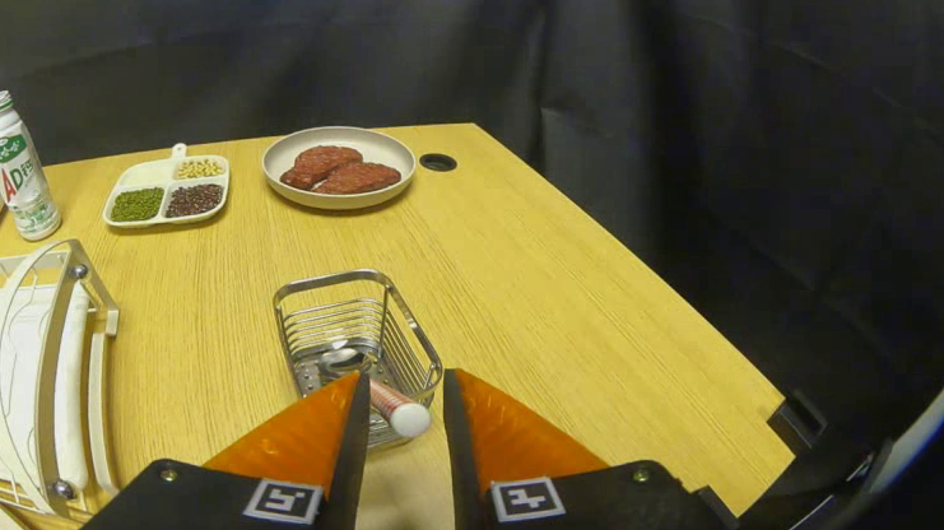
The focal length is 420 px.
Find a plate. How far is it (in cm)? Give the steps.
Pixel: (377, 145)
Edges: (263, 168), (414, 168)
Apparent span = 414 - 263 = 151 px
Actual span ≈ 19.7 cm
Depth = focal length * actual span / apparent span = 420 * 19.7 / 151 = 54.8 cm
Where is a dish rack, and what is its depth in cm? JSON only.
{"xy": [377, 340], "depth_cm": 27.1}
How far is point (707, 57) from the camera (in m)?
0.604
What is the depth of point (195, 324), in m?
0.298
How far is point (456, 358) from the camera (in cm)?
29.2
